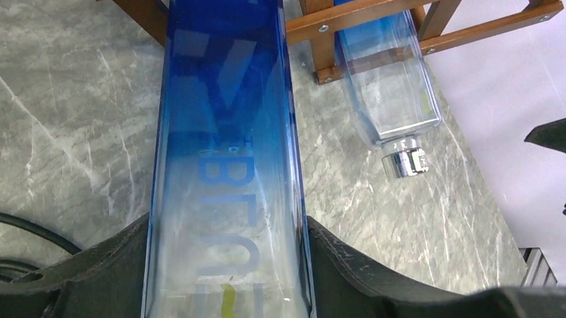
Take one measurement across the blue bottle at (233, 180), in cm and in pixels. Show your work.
True span ≈ 5.8 cm
Edges: (152, 180), (300, 180)
Span in the image = 300 − 152 = 148 px
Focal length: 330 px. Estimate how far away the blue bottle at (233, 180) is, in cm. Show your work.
Depth = focal length × true span ÷ span in the image = 330 × 5.8 ÷ 148 = 12.9 cm
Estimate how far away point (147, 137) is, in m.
0.242
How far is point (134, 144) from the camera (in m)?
0.236
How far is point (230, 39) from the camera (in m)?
0.155
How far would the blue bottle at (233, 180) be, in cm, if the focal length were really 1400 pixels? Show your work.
Depth = focal length × true span ÷ span in the image = 1400 × 5.8 ÷ 148 = 54.9 cm
